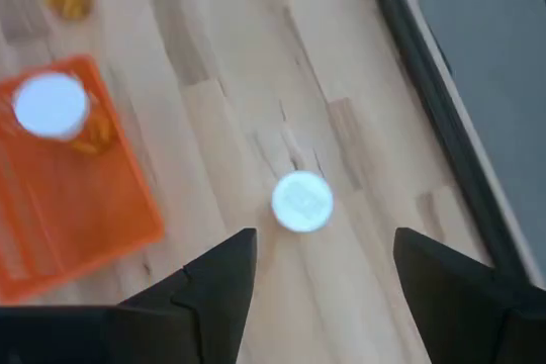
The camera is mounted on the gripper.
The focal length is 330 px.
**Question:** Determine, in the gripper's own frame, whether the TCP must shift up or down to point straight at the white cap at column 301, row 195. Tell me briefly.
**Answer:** Go down.

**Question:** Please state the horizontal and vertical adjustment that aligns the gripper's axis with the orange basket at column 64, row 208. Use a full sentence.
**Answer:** The gripper should go 20.6 centimeters to the left and 6.0 centimeters down.

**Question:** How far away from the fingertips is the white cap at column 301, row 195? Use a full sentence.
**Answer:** Measured from the fingertips, the white cap at column 301, row 195 is 13.0 centimeters away.

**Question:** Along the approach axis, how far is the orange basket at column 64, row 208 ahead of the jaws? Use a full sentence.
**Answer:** Ignoring sideways offset, the orange basket at column 64, row 208 is ahead of the fingertips along the gripper's pointing direction by 15.5 centimeters.

